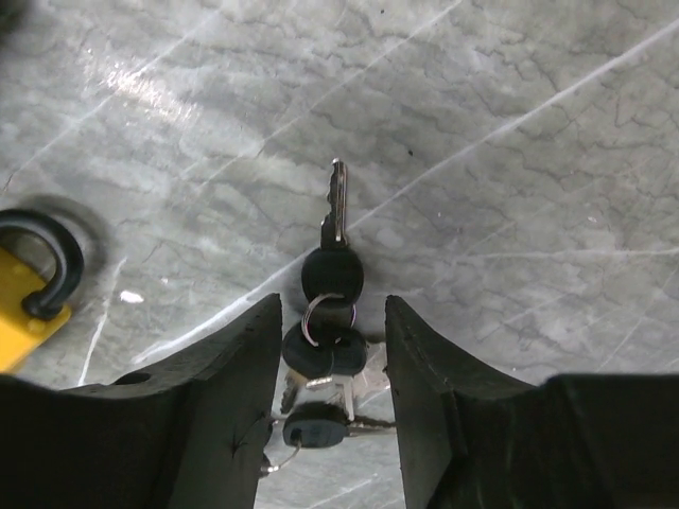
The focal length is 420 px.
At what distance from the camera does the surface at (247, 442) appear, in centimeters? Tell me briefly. The surface at (247, 442) sits 10.0 centimeters from the camera.
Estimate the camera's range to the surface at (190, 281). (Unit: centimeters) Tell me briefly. The depth of the surface at (190, 281) is 15.3 centimeters.
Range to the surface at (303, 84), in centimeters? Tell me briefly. The z-distance from the camera to the surface at (303, 84) is 12.3 centimeters.
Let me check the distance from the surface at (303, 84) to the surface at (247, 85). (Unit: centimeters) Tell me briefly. The distance separating the surface at (303, 84) and the surface at (247, 85) is roughly 1.7 centimeters.
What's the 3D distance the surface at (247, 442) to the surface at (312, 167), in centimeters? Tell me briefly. Measured point to point, the surface at (247, 442) and the surface at (312, 167) are 8.3 centimeters apart.
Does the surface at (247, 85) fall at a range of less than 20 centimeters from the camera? yes
